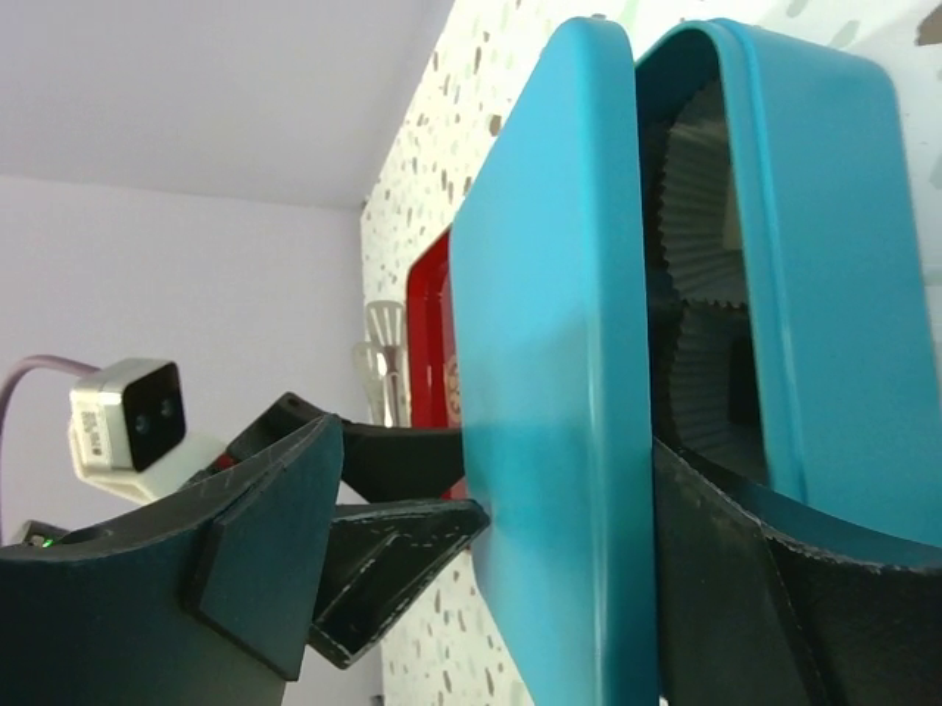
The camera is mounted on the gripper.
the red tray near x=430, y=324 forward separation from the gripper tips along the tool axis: 291 millimetres
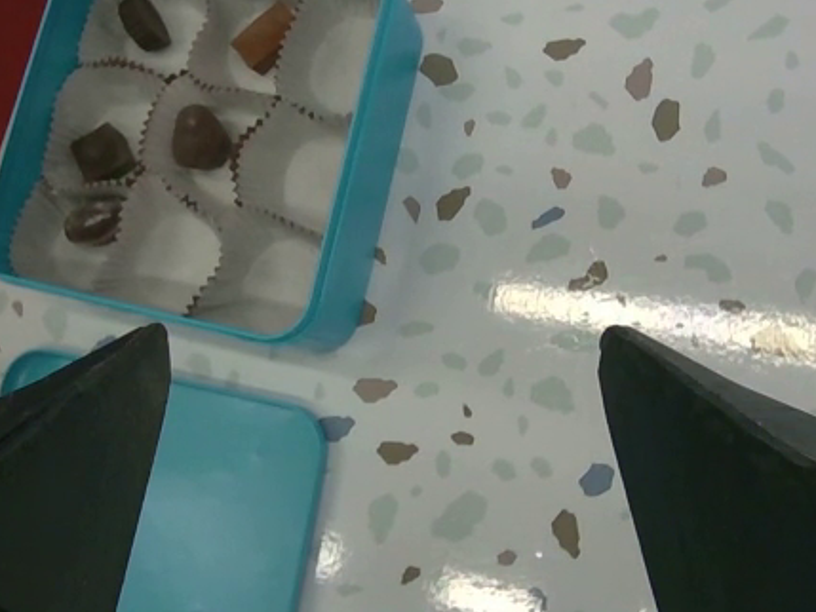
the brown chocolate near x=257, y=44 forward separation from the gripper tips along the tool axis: 251 millimetres
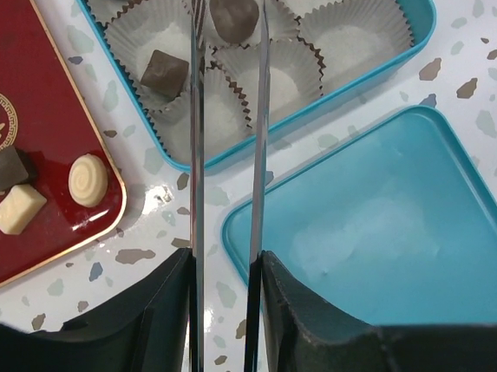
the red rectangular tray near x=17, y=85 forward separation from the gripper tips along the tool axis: 160 millimetres
